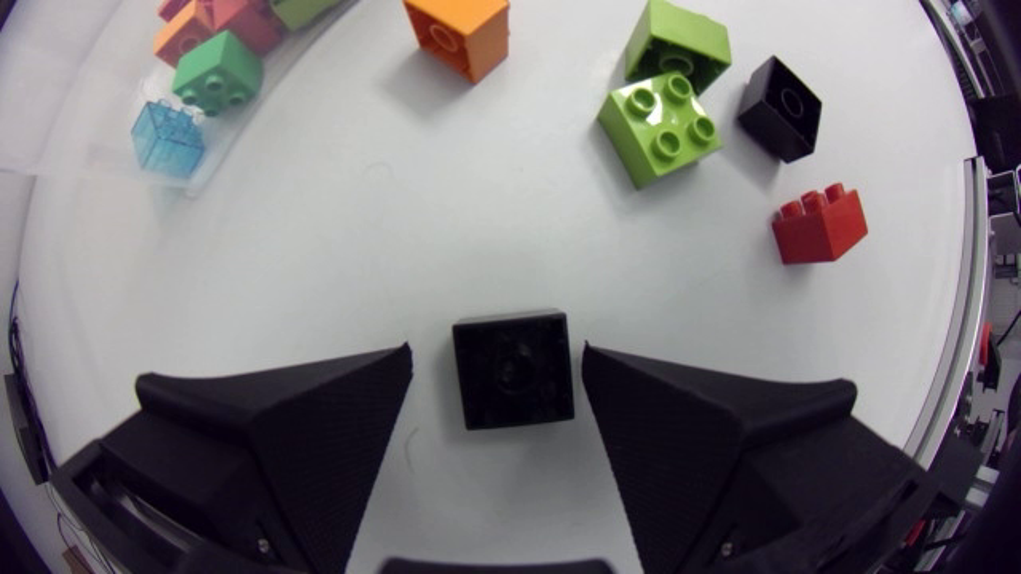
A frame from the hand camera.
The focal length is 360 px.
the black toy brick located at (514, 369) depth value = 10 cm
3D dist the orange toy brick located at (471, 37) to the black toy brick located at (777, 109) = 12 cm
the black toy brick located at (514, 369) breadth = 3 cm
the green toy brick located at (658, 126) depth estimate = 10 cm
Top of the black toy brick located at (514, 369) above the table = 2 cm
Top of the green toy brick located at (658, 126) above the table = 2 cm
